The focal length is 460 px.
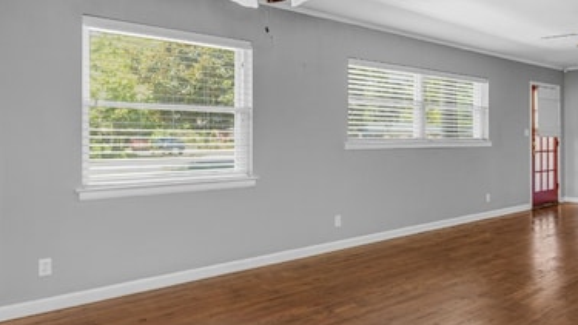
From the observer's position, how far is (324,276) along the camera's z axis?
166 inches

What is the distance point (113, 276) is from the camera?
3955 millimetres

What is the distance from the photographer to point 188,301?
149 inches

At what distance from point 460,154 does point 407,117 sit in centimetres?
112

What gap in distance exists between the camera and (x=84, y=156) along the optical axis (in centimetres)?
382

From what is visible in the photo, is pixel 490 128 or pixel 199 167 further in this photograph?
pixel 490 128

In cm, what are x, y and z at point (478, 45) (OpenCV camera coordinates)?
(270, -166, 616)

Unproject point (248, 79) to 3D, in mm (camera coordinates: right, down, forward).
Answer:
(-356, -797, 4489)

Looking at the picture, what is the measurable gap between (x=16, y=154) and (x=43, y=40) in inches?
32.7

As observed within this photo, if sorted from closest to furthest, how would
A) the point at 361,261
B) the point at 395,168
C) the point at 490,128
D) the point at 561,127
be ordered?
the point at 361,261
the point at 395,168
the point at 490,128
the point at 561,127

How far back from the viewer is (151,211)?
4068 millimetres

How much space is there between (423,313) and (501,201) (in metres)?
4.37

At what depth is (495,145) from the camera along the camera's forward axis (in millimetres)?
6749

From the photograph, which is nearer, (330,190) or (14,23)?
(14,23)

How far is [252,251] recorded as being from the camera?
15.0ft

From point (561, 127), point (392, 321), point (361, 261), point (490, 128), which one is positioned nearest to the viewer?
point (392, 321)

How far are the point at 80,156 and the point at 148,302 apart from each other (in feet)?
3.96

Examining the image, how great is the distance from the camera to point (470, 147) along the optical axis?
21.1 ft

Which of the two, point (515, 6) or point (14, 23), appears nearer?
point (14, 23)

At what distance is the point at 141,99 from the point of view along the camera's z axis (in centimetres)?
399

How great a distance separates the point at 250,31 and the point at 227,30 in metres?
0.23

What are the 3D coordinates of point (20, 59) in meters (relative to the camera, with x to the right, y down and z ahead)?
(-1.84, -0.74, 3.58)

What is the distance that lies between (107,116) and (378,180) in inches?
116
